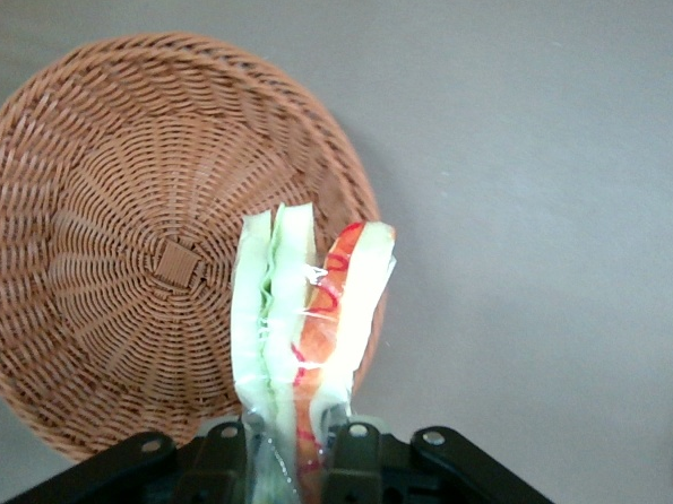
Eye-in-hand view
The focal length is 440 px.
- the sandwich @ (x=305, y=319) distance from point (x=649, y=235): 27.2 centimeters.
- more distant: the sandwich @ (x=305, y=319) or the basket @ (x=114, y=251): The basket.
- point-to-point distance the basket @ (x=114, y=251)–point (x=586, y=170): 33.5 centimeters.
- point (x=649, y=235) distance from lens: 29.5 centimeters.
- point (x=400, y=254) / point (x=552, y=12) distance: 18.8 centimeters.
